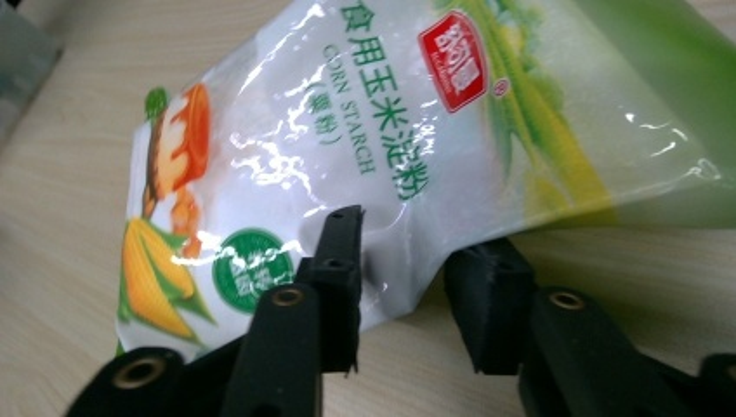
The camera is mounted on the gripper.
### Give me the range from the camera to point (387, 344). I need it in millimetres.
roughly 125 mm

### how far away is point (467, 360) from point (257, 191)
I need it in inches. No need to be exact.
roughly 3 in

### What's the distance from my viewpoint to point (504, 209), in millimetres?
roughly 84 mm

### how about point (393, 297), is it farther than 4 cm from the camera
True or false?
true

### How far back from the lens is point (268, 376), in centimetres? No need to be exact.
roughly 5 cm

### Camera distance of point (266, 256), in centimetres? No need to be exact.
roughly 11 cm

